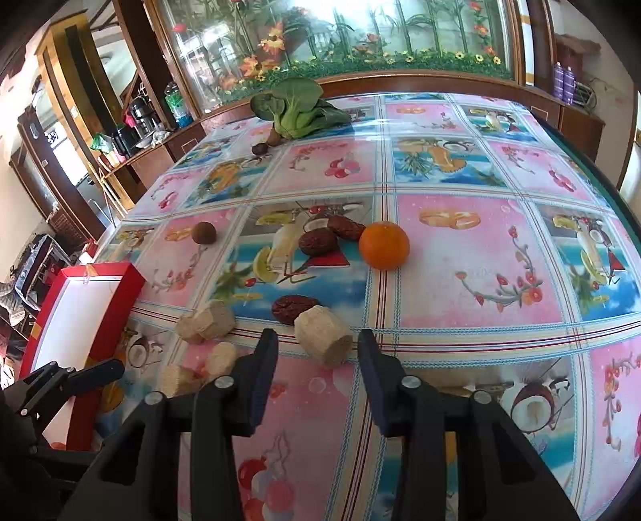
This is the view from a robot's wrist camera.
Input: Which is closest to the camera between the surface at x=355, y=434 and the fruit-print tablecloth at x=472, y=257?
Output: The surface at x=355, y=434.
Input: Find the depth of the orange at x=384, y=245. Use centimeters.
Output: 14.6 centimetres.
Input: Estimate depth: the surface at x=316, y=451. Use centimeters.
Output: 10.2 centimetres.
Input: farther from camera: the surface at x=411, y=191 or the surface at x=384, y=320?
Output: The surface at x=411, y=191.
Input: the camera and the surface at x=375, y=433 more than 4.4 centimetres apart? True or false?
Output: True.
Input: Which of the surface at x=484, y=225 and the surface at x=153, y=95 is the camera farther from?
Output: The surface at x=153, y=95.
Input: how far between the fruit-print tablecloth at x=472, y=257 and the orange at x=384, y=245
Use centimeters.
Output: 6.9 centimetres.
